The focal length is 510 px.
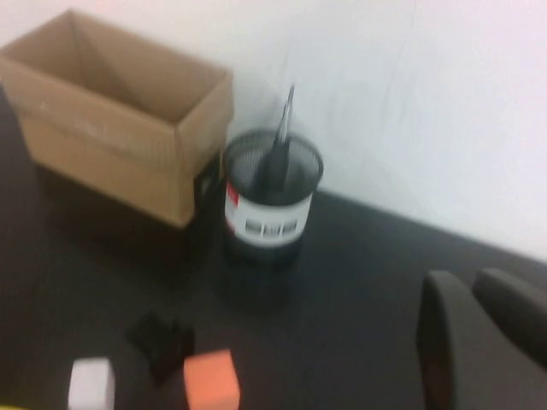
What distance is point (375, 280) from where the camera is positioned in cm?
56.6

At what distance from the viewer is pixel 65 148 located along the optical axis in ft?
1.91

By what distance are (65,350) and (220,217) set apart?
22.9cm

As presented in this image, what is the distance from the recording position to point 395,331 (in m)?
0.52

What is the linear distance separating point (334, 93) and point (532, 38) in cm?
18.5

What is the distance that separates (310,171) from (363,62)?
11.8 centimetres

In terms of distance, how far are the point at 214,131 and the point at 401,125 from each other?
19.8 centimetres

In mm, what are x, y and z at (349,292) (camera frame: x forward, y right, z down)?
(549, 88, 88)

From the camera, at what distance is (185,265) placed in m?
0.55

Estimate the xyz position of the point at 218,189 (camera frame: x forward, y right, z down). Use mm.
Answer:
(648, -61, -27)

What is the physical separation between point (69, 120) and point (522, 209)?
18.88 inches

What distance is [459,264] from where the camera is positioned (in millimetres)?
577

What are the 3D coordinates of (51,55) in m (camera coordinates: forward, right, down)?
(0.578, -0.239, -0.173)

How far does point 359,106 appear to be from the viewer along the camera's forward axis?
53.9 centimetres

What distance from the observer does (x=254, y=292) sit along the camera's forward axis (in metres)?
0.53

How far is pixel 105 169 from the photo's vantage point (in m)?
0.57

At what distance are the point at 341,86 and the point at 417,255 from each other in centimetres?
21.6

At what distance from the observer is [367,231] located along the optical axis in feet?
2.04
